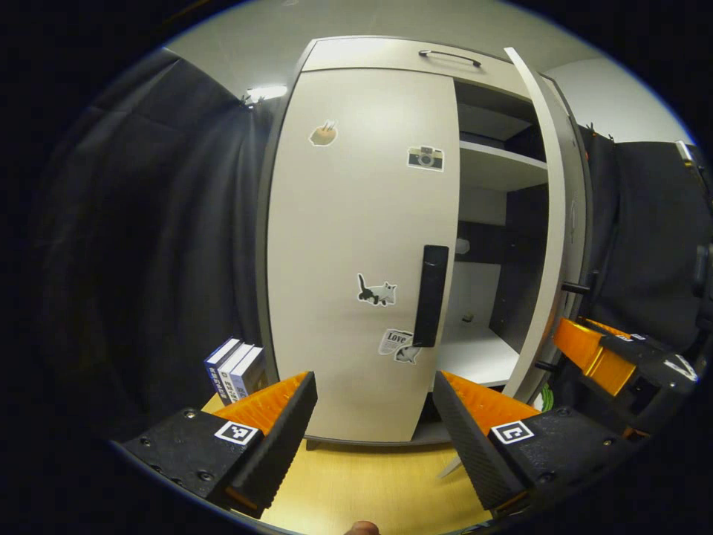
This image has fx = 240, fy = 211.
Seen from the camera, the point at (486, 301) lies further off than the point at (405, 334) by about 291mm.
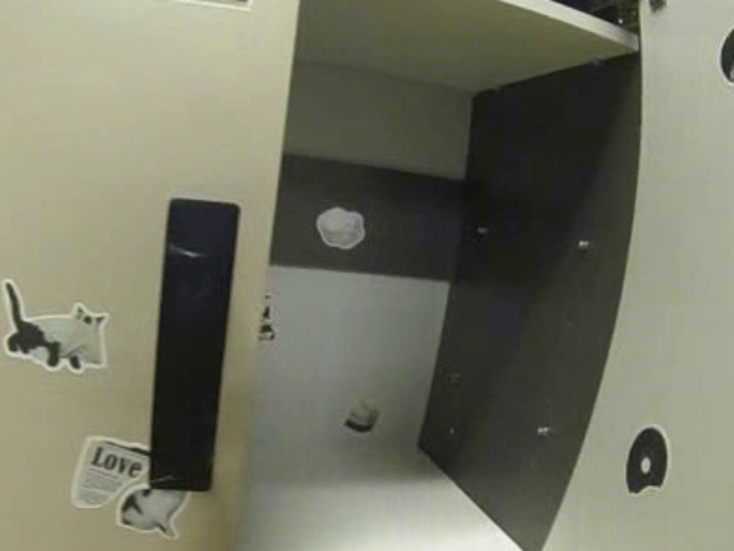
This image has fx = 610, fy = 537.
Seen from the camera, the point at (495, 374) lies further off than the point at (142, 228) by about 280mm.
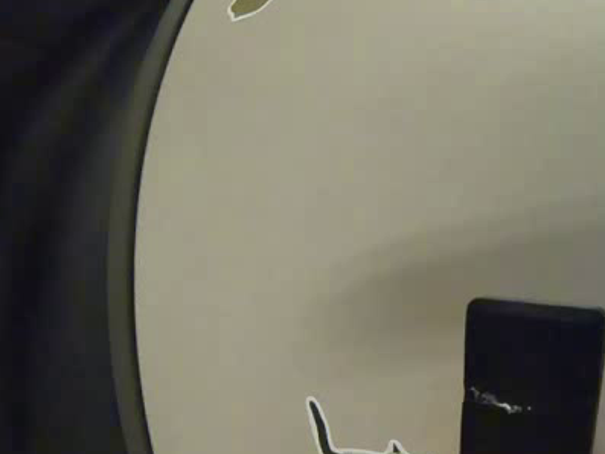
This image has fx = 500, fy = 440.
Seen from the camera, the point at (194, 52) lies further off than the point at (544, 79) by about 136mm.
